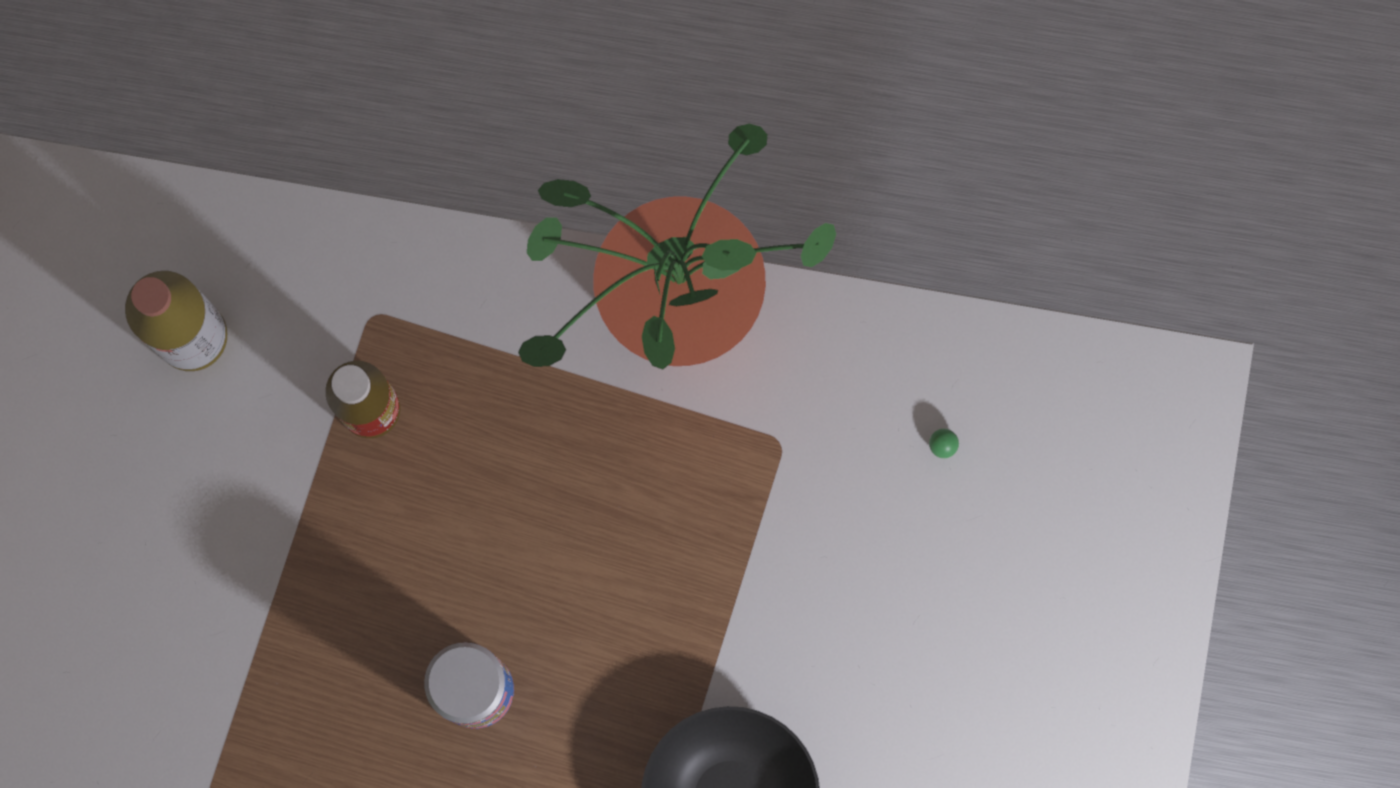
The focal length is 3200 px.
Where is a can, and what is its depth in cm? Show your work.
Pixel: (469, 685)
Opposite edges: (429, 665), (509, 705)
Size in pixels = √((509 - 429)² + (705 - 665)²) = 89 px
Real size ≈ 7.5 cm
Depth = focal length × real size / size in pixels = 3200 × 7.5 / 89 = 269.7 cm
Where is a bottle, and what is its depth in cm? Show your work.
Pixel: (362, 399)
Opposite edges: (338, 417), (387, 381)
Size in pixels = √((387 - 338)² + (417 - 381)²) = 61 px
Real size ≈ 5.1 cm
Depth = focal length × real size / size in pixels = 3200 × 5.1 / 61 = 267.5 cm
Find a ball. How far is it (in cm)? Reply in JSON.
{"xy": [944, 443], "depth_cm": 275.1}
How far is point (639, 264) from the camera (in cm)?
267.0
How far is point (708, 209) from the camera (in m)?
2.676
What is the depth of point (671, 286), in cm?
266.7
